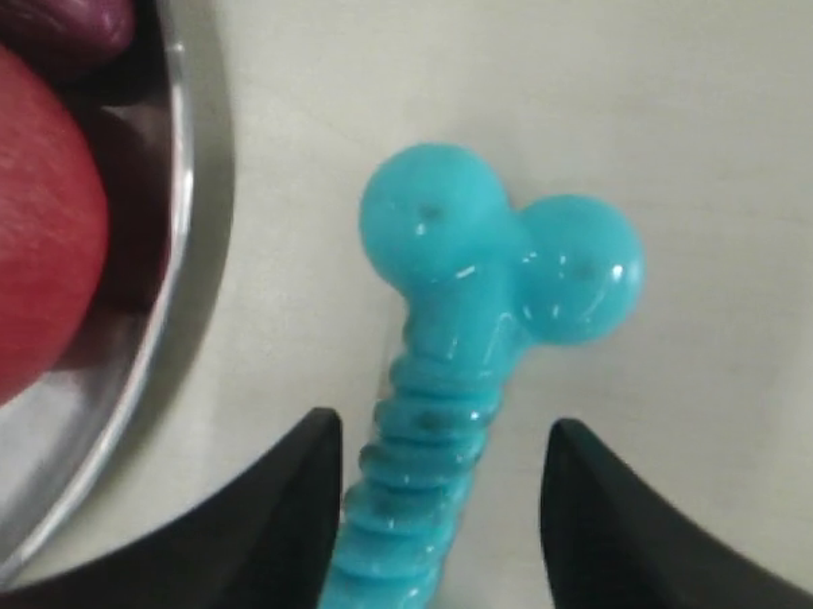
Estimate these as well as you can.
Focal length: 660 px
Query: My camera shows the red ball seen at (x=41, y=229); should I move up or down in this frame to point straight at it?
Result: Up.
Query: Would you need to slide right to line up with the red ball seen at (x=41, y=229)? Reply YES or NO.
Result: NO.
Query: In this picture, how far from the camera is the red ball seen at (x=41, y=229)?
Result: 10.3 centimeters.
